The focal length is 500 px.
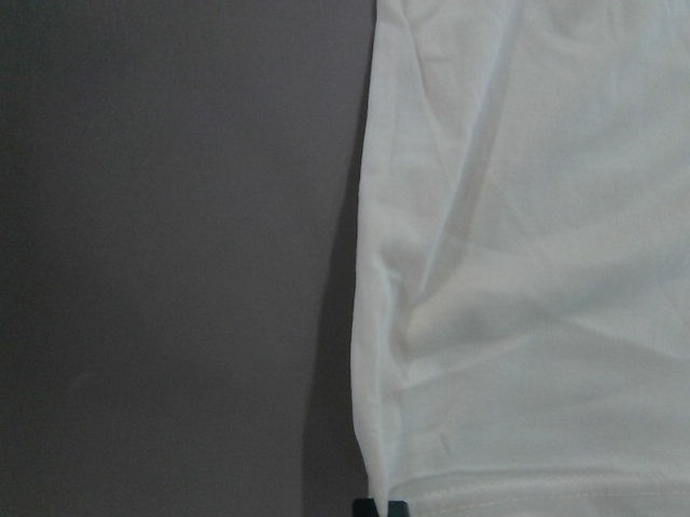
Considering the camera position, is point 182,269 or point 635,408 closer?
point 182,269

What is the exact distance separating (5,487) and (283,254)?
0.114 m

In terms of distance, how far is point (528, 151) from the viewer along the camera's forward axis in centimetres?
18.3

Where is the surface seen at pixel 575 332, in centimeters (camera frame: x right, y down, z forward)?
(8.5, 2.6, 18.5)

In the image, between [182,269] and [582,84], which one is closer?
[182,269]

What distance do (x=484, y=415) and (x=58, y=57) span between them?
0.610ft

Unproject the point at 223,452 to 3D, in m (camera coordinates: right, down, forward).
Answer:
(-0.041, 0.064, 0.167)

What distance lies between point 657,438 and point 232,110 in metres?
0.198

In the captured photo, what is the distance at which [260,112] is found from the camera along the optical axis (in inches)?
6.64

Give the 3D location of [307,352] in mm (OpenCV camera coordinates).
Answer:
(-13, 31, 171)

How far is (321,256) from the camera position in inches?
6.76

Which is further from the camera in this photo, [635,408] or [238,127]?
[635,408]

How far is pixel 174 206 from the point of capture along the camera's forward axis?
6.47 inches

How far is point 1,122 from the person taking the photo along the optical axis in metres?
0.156

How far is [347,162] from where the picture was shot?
6.81 inches

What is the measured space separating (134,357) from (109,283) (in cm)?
2.5

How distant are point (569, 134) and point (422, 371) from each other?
103 millimetres

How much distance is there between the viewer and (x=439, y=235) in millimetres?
176

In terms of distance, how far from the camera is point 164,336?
0.164m

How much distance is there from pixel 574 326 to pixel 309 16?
14.5cm

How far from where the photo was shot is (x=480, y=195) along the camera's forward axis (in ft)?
0.590
